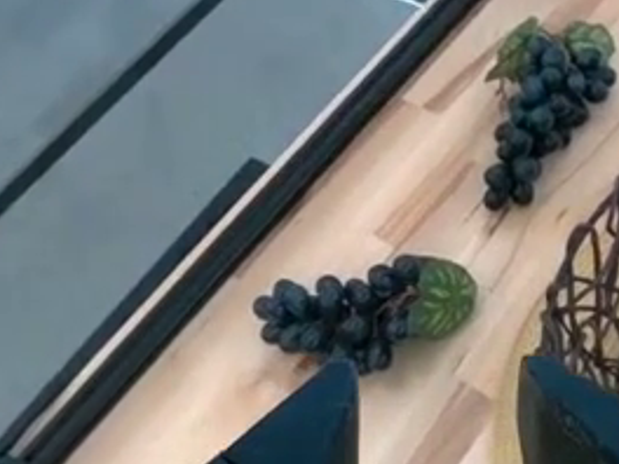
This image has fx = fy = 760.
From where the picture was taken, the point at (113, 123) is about 209.9 cm away.
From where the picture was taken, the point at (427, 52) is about 64.9 cm away.
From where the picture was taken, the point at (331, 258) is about 56.4 cm away.
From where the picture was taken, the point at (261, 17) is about 215.6 cm away.
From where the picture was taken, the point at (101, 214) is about 192.0 cm away.
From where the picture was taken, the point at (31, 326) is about 178.5 cm away.
